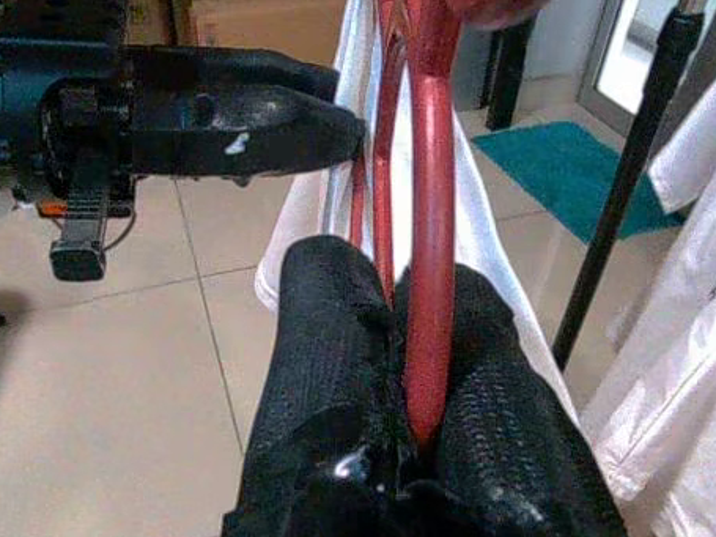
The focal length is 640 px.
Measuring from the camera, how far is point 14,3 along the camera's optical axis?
0.163 meters

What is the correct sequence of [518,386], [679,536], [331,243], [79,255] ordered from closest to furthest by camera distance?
[518,386] < [331,243] < [79,255] < [679,536]

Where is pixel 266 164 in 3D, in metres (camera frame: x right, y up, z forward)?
(-0.026, 0.029, 0.179)

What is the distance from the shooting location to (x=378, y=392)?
0.208 ft

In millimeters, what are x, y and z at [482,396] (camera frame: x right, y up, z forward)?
(12, -13, 64)

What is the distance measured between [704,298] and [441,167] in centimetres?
64.5

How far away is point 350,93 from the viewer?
203 mm

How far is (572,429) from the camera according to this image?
0.067m

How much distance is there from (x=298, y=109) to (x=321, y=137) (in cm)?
1.1

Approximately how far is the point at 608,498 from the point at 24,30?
16.4 centimetres

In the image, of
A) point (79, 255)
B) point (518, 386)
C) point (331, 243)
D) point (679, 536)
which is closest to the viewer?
point (518, 386)

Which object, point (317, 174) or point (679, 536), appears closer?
point (317, 174)

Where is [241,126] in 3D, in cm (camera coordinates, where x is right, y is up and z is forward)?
(-3.2, 3.8, 17.0)

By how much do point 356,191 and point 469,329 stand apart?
4.24 inches

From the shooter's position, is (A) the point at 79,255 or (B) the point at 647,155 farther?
(B) the point at 647,155

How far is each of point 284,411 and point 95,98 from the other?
12.8cm

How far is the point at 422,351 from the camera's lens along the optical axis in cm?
6.3

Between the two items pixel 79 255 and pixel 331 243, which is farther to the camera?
pixel 79 255

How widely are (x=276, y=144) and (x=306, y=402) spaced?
124 millimetres

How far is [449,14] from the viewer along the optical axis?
0.060m

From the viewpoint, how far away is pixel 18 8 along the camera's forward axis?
0.162 metres

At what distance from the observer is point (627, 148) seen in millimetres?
675

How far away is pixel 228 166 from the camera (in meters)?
0.177
